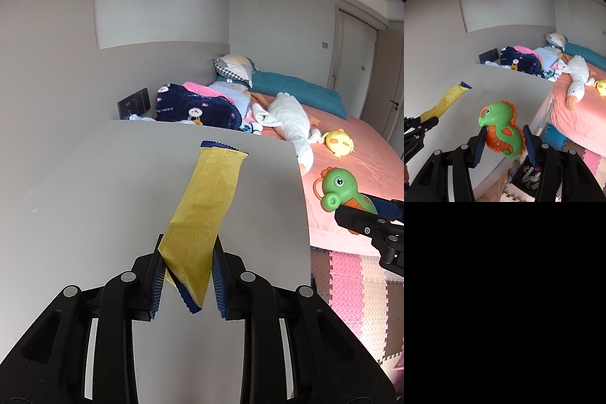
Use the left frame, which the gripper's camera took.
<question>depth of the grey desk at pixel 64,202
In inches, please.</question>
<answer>10.0 in</answer>
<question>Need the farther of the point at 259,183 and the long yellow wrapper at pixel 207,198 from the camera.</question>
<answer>The point at 259,183</answer>
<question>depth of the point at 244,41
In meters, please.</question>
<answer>1.937 m</answer>
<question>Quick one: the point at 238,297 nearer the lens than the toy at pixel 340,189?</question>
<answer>Yes</answer>
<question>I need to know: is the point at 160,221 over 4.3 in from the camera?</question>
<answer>Yes</answer>
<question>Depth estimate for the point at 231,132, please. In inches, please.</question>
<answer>15.9 in</answer>
